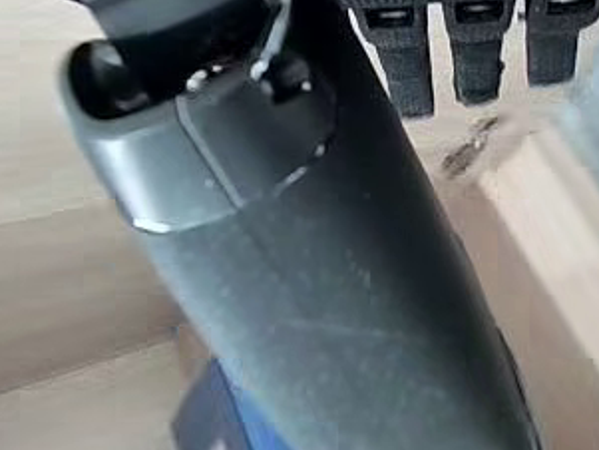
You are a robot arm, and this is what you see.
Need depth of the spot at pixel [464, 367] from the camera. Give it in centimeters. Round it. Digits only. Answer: 8
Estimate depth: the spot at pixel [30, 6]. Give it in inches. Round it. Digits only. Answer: 12
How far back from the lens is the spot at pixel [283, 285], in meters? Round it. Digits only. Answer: 0.07
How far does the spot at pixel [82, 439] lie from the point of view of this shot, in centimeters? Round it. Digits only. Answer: 72
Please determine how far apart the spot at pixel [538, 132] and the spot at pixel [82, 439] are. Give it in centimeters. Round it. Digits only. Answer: 62
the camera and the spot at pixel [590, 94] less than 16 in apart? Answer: no
